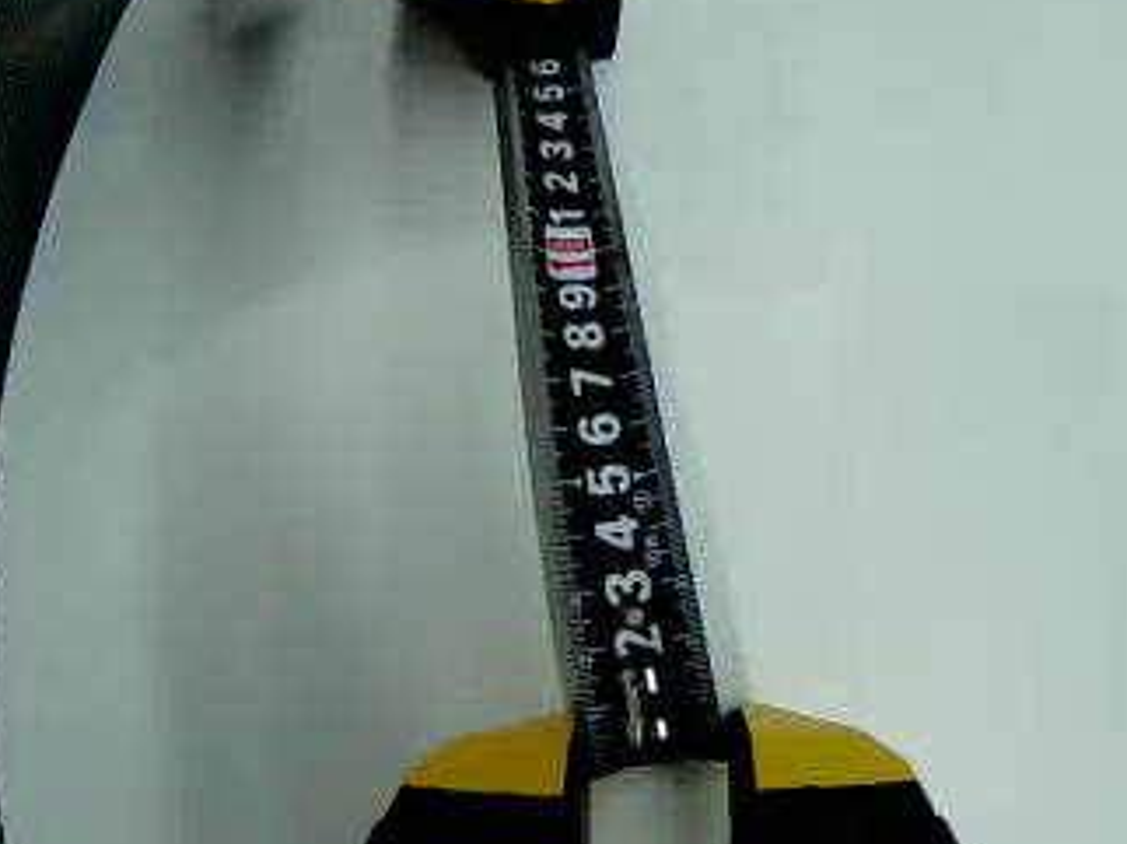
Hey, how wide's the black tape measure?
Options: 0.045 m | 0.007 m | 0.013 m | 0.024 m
0.024 m
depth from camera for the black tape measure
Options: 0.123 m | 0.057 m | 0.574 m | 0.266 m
0.123 m
